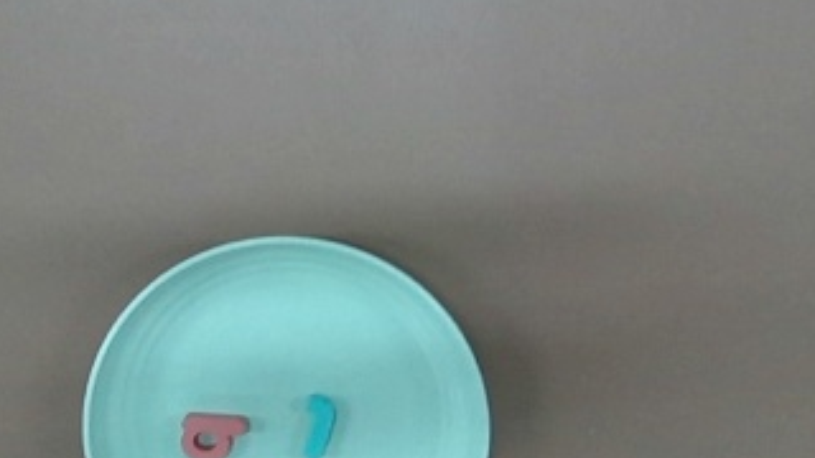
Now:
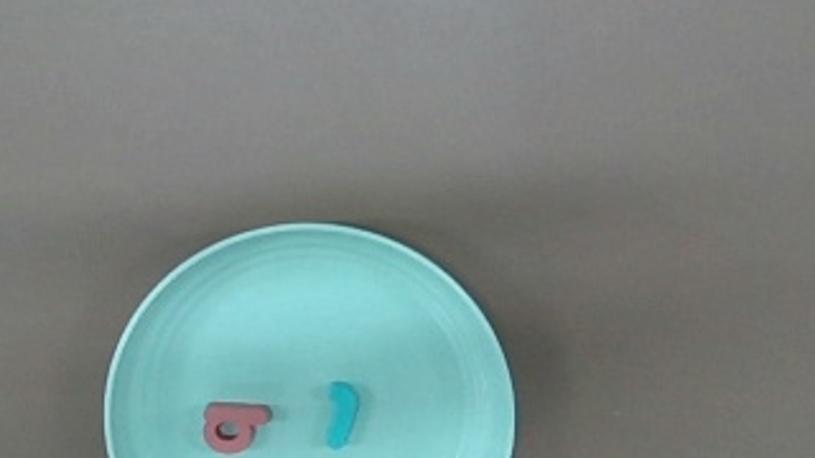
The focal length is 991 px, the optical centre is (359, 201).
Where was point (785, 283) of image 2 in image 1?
[760, 304]
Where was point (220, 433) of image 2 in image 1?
[198, 444]
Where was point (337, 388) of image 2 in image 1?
[315, 400]
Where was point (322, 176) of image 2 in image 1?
[303, 191]
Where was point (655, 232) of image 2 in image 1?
[632, 252]
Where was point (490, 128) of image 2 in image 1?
[470, 146]
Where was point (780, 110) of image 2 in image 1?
[756, 133]
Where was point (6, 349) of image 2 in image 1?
out of view
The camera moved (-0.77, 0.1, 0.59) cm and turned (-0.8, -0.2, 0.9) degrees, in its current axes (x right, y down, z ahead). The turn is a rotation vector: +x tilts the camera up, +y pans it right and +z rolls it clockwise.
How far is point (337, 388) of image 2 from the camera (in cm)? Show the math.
Same point in image 1: (315, 400)
Lens distortion: small
With the camera's turn undone = (315, 400) rotated by (0.8, 0.2, -0.9) degrees = (322, 386)
Parallax in x = 322 - 337 = -15 px
Pixels from centre = 322 - 359 = -37 px
Depth = (focal length · move right - pixels from centre · move ahead) / parallax = (991 · (-0.77) - (-37) · 0.59) / (-15) = (-763.07 - (-21.83)) / (-15) = -741.24 / (-15) = 49.4 cm
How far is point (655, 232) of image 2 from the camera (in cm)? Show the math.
Same point in image 1: (632, 252)
Lens distortion: small
With the camera's turn undone = (632, 252) rotated by (0.8, 0.2, -0.9) degrees = (636, 234)
Parallax in x = 636 - 655 = -19 px
Pixels from centre = 636 - 359 = 277 px
Depth = (focal length · move right - pixels from centre · move ahead) / parallax = (991 · (-0.77) - 277 · 0.59) / (-19) = (-763.07 - 163.43) / (-19) = -926.5 / (-19) = 48.8 cm
